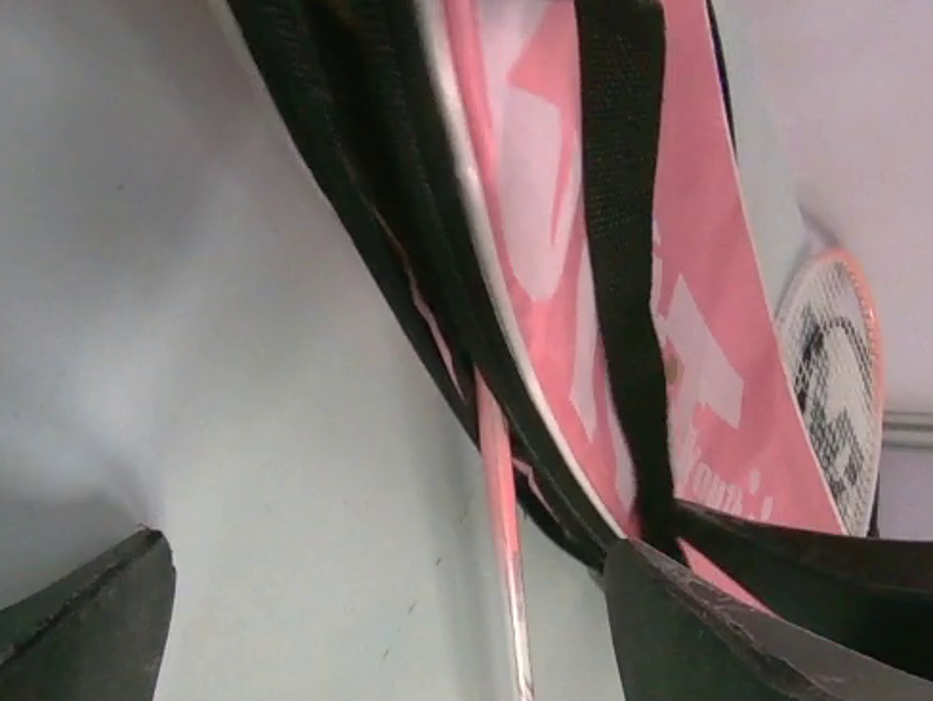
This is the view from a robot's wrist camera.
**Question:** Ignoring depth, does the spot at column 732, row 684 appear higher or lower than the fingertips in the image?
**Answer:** lower

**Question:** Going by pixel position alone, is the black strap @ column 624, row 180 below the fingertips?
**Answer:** no

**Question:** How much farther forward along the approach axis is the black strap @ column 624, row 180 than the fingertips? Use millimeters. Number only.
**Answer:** 140

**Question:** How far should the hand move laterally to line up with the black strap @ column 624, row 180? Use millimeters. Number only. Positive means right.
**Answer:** +72

